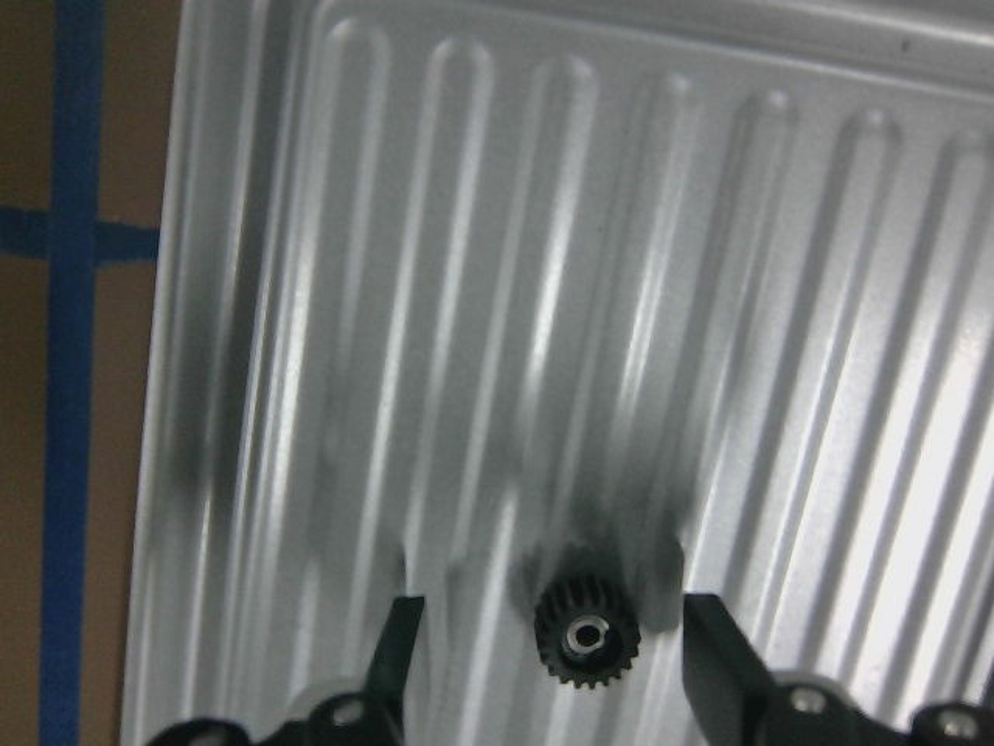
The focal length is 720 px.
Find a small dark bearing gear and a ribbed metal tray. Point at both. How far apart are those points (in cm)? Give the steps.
Small dark bearing gear: at (587, 637), depth ≈ 15.2 cm
Ribbed metal tray: at (530, 286), depth ≈ 14.8 cm
Gap in the image plane ≈ 7.4 cm
Depth gap = 15.2 − 14.8 = 0.4 cm
Straight-line distance = √(gap in the image plane² + depth gap²) = √(7.4² + 0.4²) = 7.4 cm
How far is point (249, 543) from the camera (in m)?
0.160
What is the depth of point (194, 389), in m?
0.151
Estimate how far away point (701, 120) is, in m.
0.142
